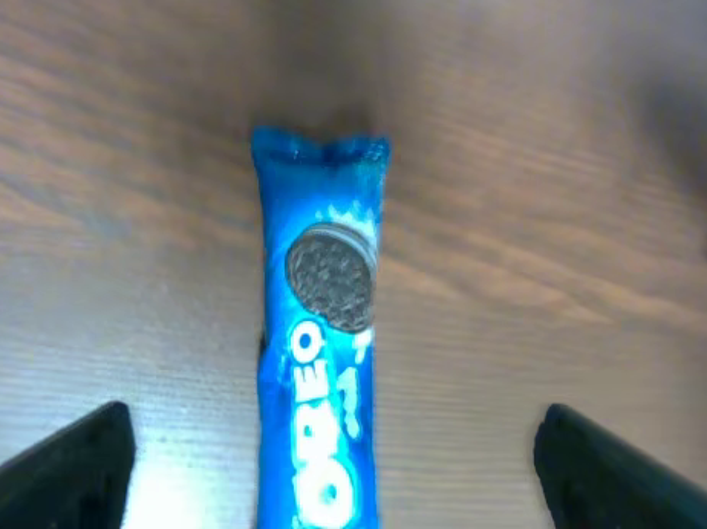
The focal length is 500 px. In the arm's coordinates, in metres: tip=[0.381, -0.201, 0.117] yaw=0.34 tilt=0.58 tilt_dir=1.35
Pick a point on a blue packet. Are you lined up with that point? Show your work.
Blue packet: pixel (322, 179)
Spot straight below the gripper: (231, 336)
Gap right in the image ≈ 0.032 m
Gap up in the image ≈ 0.067 m
Image right, in the arm's axes = (cos(yaw), sin(yaw)) = (cos(0.34), sin(0.34)) = (0.943, 0.333)
Image up, in the arm's axes = (-sin(yaw), cos(yaw)) = (-0.333, 0.943)
Move = gap right × image right + gap up × image up = 0.032 × (0.943, 0.333) + 0.067 × (-0.333, 0.943) = (0.008, 0.074) m
Target = tip + move = (0.381, -0.201) + (0.008, 0.074) = (0.389, -0.127) m
Distance to move = √(0.008² + 0.074²) = 0.074 m
Lined up (within 0.02 m)? 0.074 ≥ 0.02, so no
